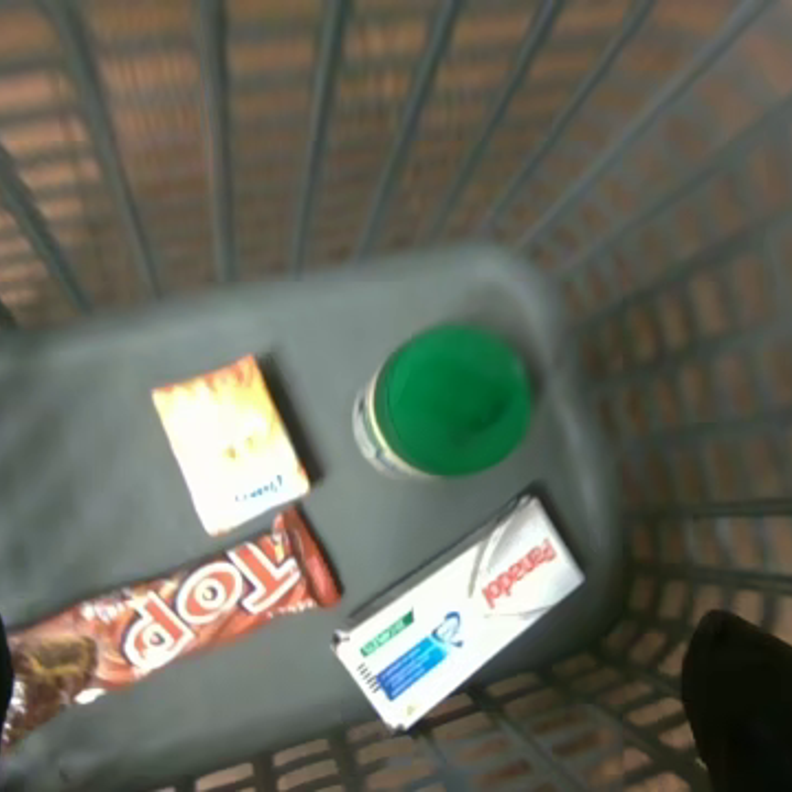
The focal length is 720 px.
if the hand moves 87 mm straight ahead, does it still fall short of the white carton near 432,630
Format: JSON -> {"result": true}
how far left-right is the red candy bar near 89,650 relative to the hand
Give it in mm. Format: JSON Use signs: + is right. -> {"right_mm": -119}
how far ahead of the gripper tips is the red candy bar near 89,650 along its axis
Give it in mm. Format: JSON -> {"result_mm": 173}
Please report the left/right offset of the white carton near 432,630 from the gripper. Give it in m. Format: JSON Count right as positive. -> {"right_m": 0.041}
